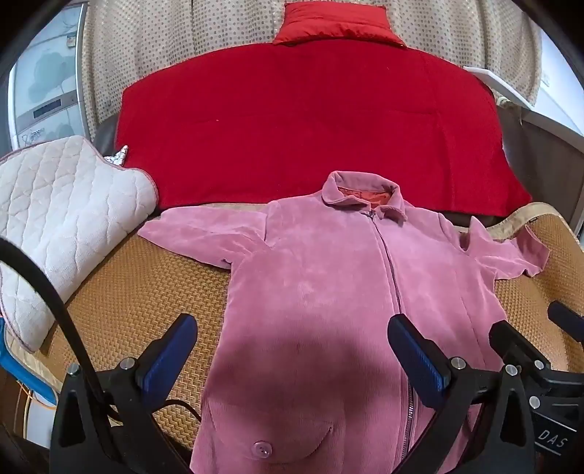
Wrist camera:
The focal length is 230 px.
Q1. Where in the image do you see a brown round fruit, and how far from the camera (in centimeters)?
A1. I can't see the brown round fruit here.

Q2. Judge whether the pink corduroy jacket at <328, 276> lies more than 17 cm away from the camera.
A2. Yep

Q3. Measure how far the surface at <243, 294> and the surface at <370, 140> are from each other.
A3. 46.1 cm

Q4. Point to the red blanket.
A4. <310, 120>

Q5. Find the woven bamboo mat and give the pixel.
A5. <138, 298>

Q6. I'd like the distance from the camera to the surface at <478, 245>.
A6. 33.7 cm

